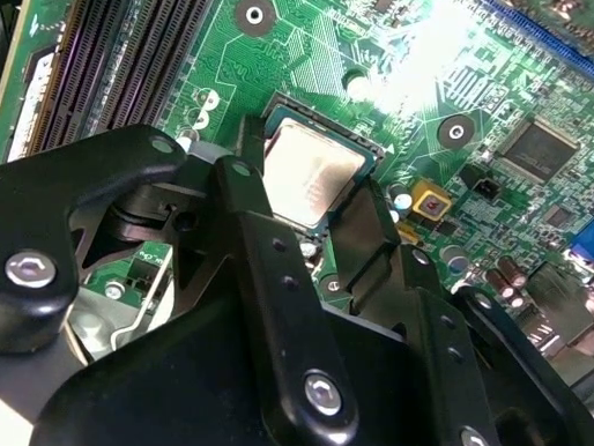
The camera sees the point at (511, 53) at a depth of 5.5in.
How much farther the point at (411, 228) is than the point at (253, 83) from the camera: 1.2in.
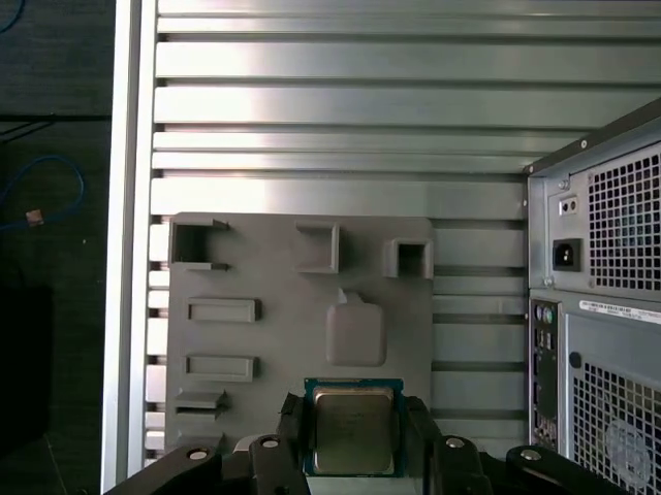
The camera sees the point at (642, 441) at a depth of 8.2in.
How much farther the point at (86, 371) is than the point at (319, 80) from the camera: 33.0in.
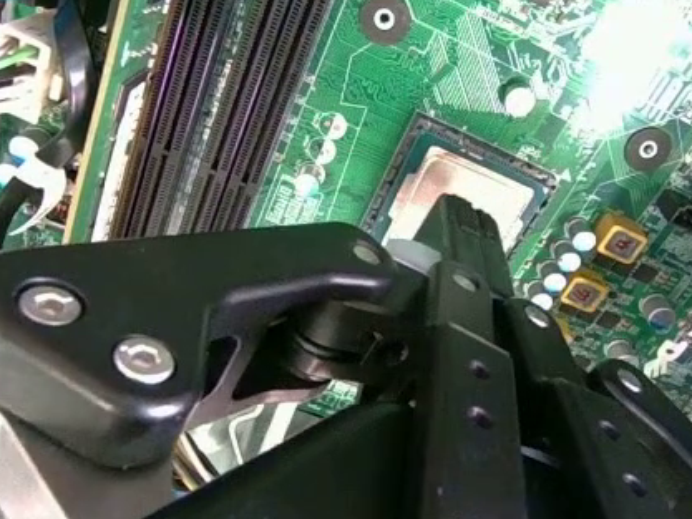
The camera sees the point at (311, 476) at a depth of 2.8in.
